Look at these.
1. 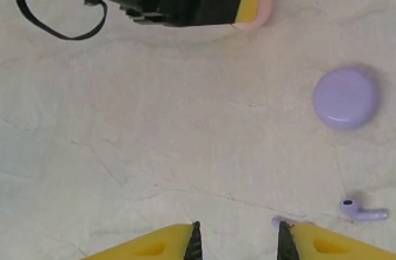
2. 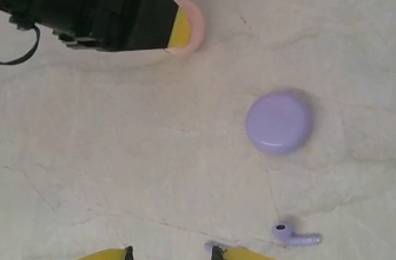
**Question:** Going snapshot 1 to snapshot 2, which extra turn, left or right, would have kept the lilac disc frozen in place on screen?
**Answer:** Left.

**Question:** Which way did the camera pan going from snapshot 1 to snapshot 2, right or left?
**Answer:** Right.

